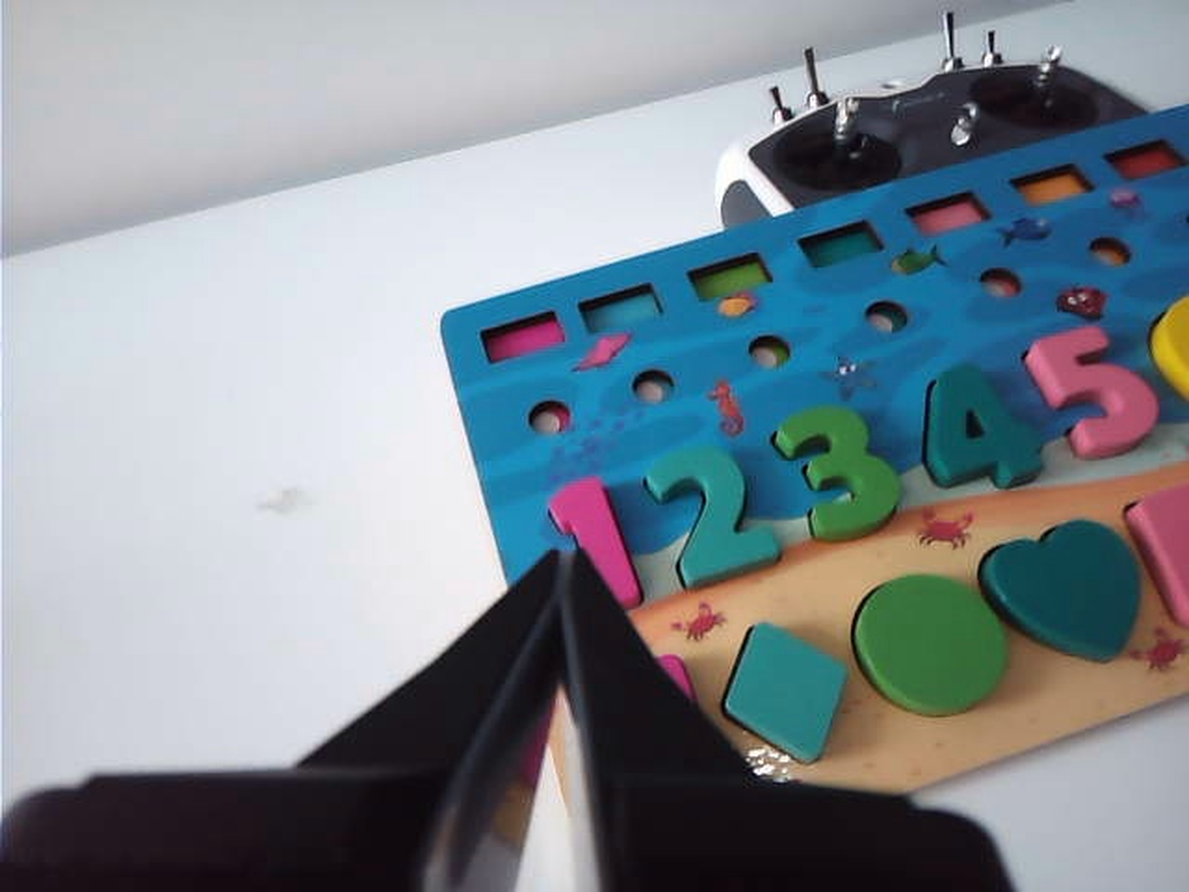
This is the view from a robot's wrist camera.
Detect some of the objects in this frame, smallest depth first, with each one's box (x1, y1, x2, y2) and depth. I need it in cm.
1. teal diamond piece: [723, 623, 847, 762], 20.4 cm
2. green circle piece: [853, 574, 1007, 715], 20.7 cm
3. teal heart piece: [979, 520, 1141, 662], 21.2 cm
4. teal number four piece: [645, 446, 780, 587], 22.3 cm
5. teal number four piece: [773, 405, 901, 541], 22.9 cm
6. pink number five piece: [548, 476, 641, 608], 23.2 cm
7. teal number four piece: [923, 364, 1042, 489], 24.0 cm
8. pink number five piece: [1024, 327, 1159, 459], 24.4 cm

